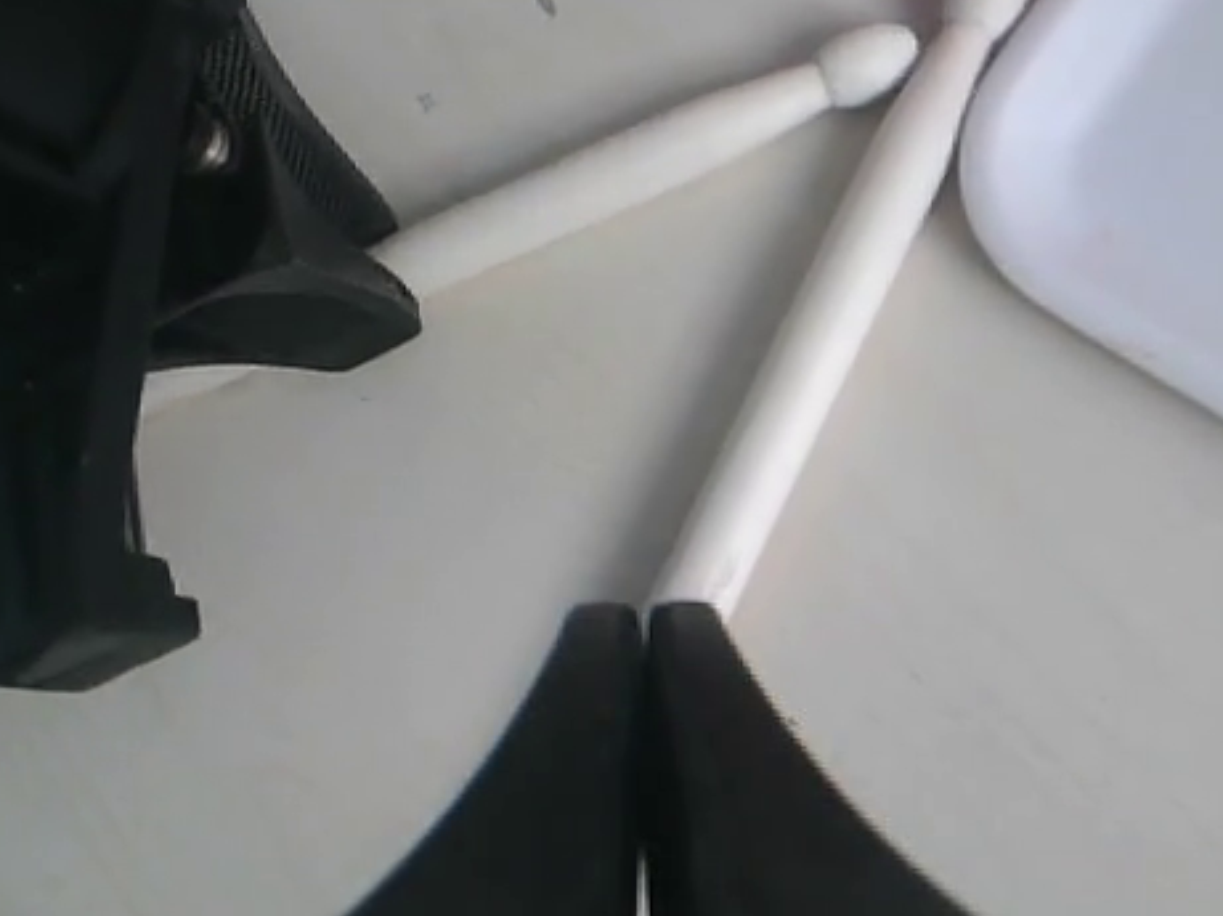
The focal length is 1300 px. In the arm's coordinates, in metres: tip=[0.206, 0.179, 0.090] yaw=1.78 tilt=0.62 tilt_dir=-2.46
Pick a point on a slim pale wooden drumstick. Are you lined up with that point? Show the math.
Slim pale wooden drumstick: pixel (905, 165)
Spot straight below the gripper: (830, 648)
Gap right in the image ≈ 0.015 m
Gap up in the image ≈ 0.086 m
Image right, in the arm's axes = (cos(yaw), sin(yaw)) = (cos(1.78), sin(1.78)) = (-0.208, 0.978)
Image up, in the arm's axes = (-sin(yaw), cos(yaw)) = (-0.978, -0.208)
Move = gap right × image right + gap up × image up = 0.015 × (-0.208, 0.978) + 0.086 × (-0.978, -0.208) = (-0.087, -0.003) m
Goal = tip + move = (0.206, 0.179) + (-0.087, -0.003) = (0.119, 0.176) m
Distance to move = √((-0.087)² + (-0.003)²) = 0.087 m
Lined up (within 0.02 m)? 0.087 ≥ 0.02, so no
